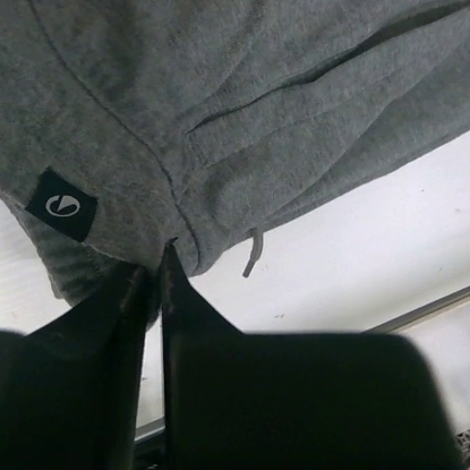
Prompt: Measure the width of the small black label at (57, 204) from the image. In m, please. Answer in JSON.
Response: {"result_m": 0.018}

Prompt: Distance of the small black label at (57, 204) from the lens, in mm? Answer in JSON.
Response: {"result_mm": 173}

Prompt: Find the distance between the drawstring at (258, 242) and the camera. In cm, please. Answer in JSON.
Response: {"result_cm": 27.9}

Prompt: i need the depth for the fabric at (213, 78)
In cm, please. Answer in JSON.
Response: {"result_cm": 18.5}

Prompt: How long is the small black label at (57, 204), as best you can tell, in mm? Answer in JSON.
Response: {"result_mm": 25}

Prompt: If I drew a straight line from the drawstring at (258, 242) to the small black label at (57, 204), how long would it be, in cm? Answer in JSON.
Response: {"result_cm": 14.7}

